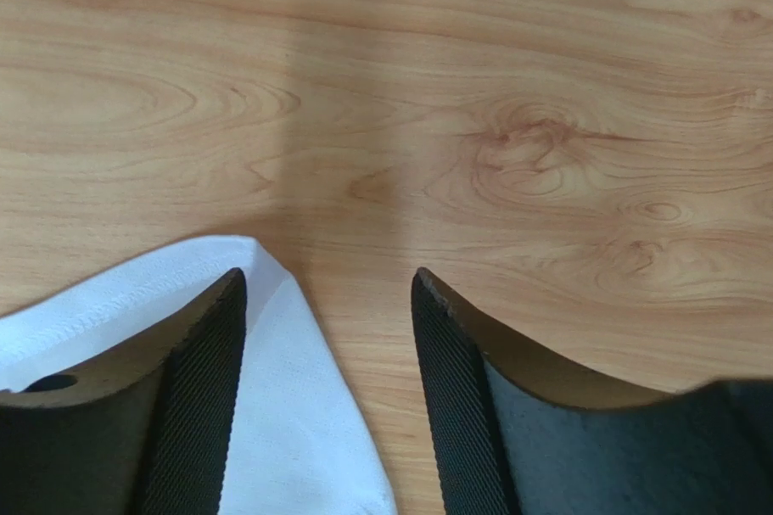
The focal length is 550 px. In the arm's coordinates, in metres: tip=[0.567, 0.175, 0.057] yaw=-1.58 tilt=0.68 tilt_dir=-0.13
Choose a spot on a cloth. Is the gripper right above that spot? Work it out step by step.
Cloth: pixel (305, 467)
Where the gripper would land: (324, 240)
Offset right in the image: about -0.008 m
Offset up in the image: about -0.087 m
Image right, in the arm's axes = (cos(yaw), sin(yaw)) = (cos(-1.58), sin(-1.58)) = (-0.009, -1.000)
Image up, in the arm's axes = (-sin(yaw), cos(yaw)) = (1.000, -0.009)
Move = offset right * image right + offset up * image up = -0.008 * (-0.009, -1.000) + (-0.087) * (1.000, -0.009) = (-0.087, 0.009) m
Goal = tip + move = (0.567, 0.175) + (-0.087, 0.009) = (0.480, 0.184) m
Length of the move = sqrt((-0.087)^2 + 0.009^2) = 0.087 m
Lined up (within 0.02 m)? 0.087 >= 0.02, so no
